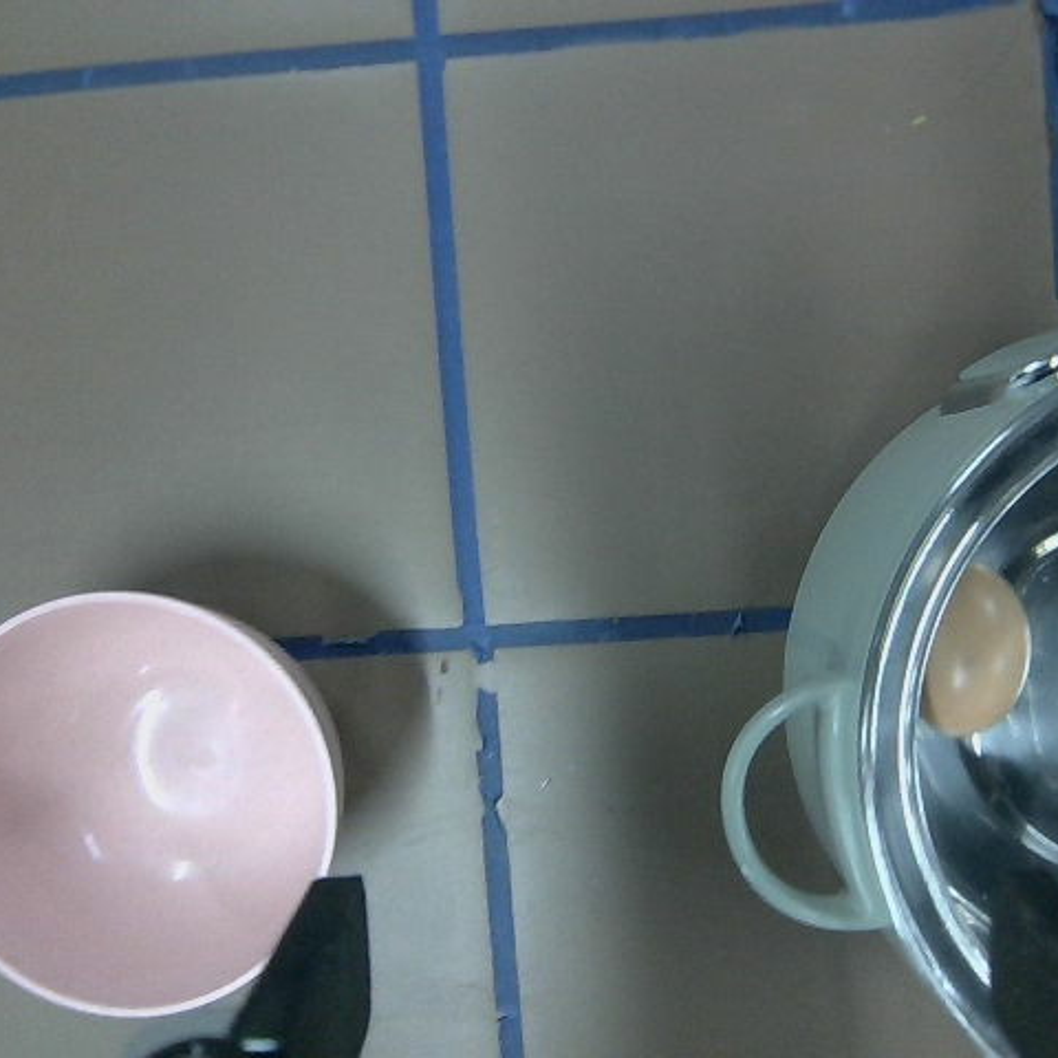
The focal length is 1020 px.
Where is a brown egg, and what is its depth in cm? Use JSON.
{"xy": [975, 671], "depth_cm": 32.6}
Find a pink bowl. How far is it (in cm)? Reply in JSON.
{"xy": [128, 772], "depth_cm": 41.1}
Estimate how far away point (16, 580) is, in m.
0.422
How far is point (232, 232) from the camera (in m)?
0.414
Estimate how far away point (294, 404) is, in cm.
41.4
